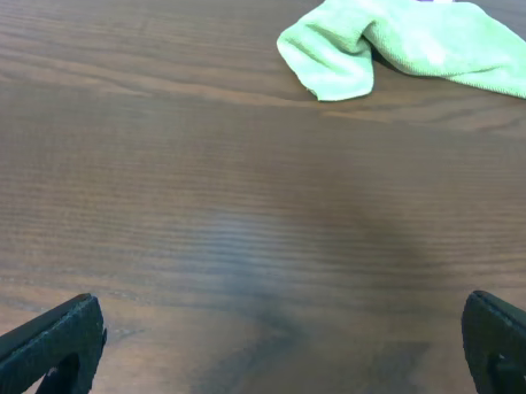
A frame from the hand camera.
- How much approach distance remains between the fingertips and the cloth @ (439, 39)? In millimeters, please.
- 312 mm forward.
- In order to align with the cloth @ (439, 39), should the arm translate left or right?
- From what I can see, right.
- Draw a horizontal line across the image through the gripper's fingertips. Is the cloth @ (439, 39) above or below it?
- The cloth @ (439, 39) appears above the gripper's fingertips in the image.
